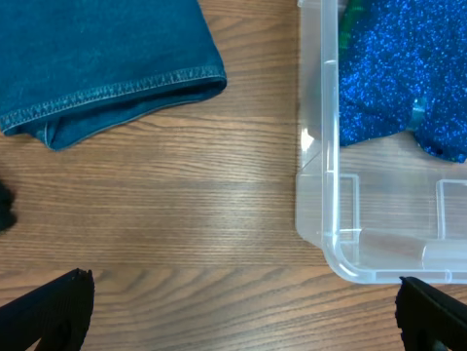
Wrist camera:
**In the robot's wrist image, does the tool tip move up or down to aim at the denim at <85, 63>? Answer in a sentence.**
Shift up, then it points at the denim at <85, 63>.

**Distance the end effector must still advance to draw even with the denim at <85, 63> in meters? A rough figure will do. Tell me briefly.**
Approximately 0.23 metres.

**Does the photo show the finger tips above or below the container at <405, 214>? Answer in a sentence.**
In the photo, the finger tips are below the container at <405, 214>.

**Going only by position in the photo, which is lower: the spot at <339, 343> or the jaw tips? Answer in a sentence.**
The spot at <339, 343> is lower in the photo.

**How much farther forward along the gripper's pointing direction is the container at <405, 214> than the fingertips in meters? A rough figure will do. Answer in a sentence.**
It's 0.24 metres.

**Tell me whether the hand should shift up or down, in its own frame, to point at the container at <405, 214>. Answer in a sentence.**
In the end effector's frame, pointing straight at the container at <405, 214> requires the gripper to move down.

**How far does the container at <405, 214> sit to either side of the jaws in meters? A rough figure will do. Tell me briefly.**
Something like 0.19 metres right.

